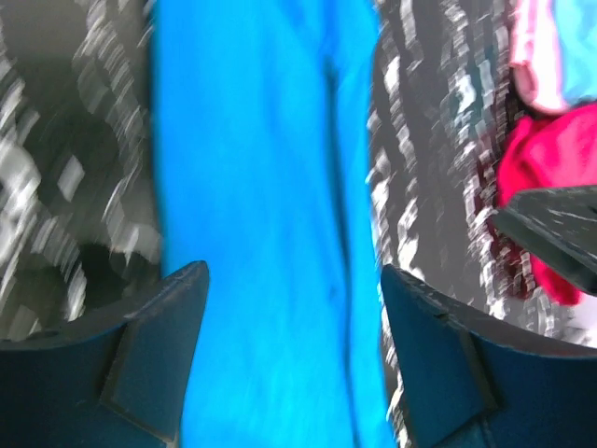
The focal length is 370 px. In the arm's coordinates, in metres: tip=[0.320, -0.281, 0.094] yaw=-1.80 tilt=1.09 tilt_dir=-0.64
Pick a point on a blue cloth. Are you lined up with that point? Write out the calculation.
Blue cloth: at (264, 81)
Where the gripper would land if lowered straight down: (222, 268)
Error right in the image ≈ 0.022 m
Error up in the image ≈ 0.114 m
Image right, in the arm's axes = (cos(yaw), sin(yaw)) = (cos(-1.80), sin(-1.80)) = (-0.227, -0.974)
Image up, in the arm's axes = (-sin(yaw), cos(yaw)) = (0.974, -0.227)
Move = error right * image right + error up * image up = 0.022 * (-0.227, -0.974) + 0.114 * (0.974, -0.227) = (0.106, -0.047) m
New position = tip + move = (0.320, -0.281) + (0.106, -0.047) = (0.426, -0.328) m
Length of the move = sqrt(0.106^2 + (-0.047)^2) = 0.116 m
Lined up (within 0.02 m)? 0.116 >= 0.02, so no
